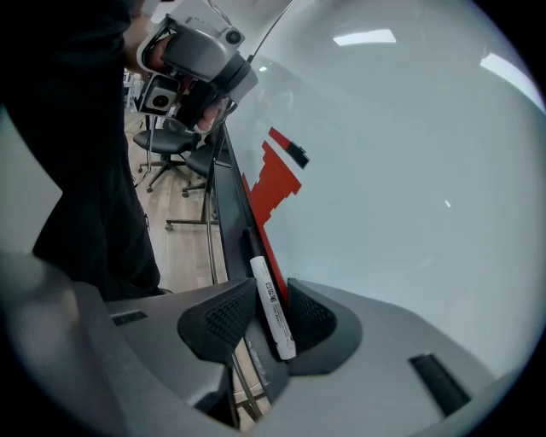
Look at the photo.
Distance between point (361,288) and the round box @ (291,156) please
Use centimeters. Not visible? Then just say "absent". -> absent
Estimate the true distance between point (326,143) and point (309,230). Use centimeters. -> 7.1
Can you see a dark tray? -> Yep.
